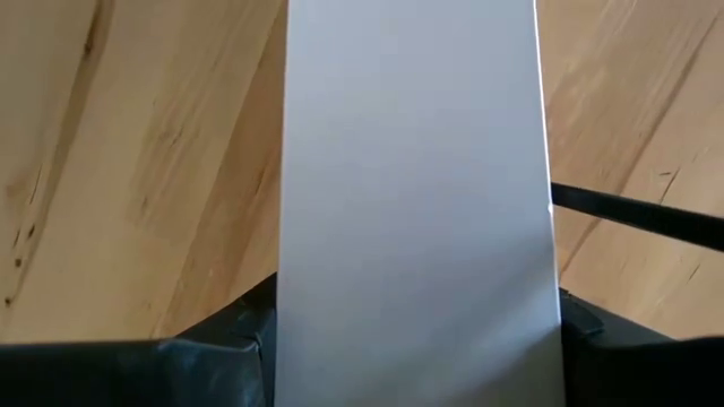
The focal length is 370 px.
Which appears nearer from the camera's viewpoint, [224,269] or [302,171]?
[302,171]

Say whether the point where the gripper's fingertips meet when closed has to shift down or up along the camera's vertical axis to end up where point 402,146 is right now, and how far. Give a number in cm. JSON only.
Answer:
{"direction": "up", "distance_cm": 2.9}

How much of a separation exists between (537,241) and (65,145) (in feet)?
0.761

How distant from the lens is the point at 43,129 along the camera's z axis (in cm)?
19.3

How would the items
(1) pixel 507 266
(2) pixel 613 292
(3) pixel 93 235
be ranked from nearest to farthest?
(1) pixel 507 266, (2) pixel 613 292, (3) pixel 93 235

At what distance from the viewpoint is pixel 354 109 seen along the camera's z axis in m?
0.068

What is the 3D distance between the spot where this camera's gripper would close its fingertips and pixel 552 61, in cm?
12.4

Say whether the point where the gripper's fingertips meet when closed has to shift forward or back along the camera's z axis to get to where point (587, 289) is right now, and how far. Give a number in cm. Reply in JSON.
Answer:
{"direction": "forward", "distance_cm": 7.0}

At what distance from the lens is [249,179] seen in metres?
0.186

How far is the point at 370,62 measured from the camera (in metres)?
0.069

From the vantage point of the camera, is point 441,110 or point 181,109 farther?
point 181,109

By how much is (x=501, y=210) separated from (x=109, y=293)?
224 mm

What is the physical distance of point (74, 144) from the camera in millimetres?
193

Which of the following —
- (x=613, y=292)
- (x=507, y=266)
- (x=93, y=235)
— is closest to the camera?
(x=507, y=266)

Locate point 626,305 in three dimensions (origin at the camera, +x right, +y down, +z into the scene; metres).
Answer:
(0.129, 0.049, 0.178)

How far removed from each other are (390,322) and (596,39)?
0.547 feet

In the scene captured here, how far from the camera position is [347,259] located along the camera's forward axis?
6.5 centimetres

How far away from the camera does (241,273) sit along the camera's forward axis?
0.641ft

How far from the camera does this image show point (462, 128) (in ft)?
0.219

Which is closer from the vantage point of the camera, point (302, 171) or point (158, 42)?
point (302, 171)

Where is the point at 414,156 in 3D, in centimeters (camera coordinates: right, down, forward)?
(0.9, -0.9, 6.7)

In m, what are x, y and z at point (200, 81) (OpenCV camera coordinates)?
(-0.080, -0.061, 0.180)

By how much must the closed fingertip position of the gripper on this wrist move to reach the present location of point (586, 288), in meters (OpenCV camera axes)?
(0.099, 0.023, 0.070)

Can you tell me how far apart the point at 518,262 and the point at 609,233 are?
0.143 metres

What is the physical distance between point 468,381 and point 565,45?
6.28 inches

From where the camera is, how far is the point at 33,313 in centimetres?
21.3

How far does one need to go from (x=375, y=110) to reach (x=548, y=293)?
4.4 centimetres
